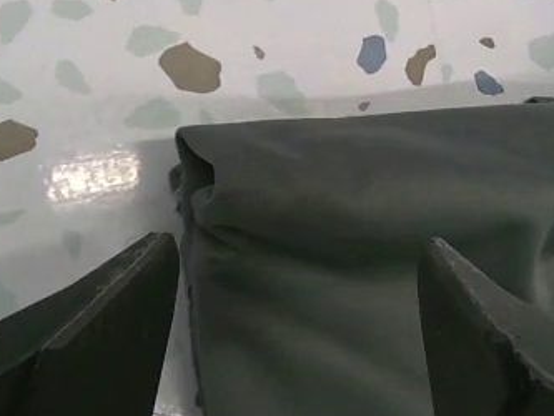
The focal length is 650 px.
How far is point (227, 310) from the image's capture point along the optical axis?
0.195 m

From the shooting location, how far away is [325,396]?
8.15 inches

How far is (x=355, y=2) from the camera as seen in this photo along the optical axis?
23.9 centimetres

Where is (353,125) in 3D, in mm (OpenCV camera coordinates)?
(24, -26, 204)

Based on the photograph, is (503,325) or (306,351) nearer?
(503,325)

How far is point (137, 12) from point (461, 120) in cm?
11.3

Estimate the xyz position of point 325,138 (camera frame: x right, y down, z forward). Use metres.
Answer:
(0.014, -0.020, 0.188)

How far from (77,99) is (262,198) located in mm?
71

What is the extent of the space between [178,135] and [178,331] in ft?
0.225

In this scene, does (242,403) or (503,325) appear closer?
(503,325)

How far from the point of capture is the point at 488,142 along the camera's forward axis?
207 mm

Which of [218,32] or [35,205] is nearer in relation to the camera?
[35,205]

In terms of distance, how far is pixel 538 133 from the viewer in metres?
0.211

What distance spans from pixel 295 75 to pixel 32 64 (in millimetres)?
87

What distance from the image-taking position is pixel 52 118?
7.89 inches

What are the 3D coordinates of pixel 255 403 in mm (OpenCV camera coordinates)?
(-6, 58, 202)

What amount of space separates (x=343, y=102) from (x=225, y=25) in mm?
51

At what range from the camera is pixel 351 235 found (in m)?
0.188

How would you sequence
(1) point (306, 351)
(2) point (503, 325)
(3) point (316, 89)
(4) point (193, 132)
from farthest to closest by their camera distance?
(3) point (316, 89), (1) point (306, 351), (4) point (193, 132), (2) point (503, 325)

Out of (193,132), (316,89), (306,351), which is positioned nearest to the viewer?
(193,132)

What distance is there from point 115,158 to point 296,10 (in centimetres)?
8.3

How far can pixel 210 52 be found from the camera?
21.9 cm

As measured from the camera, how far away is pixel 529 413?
0.071 m
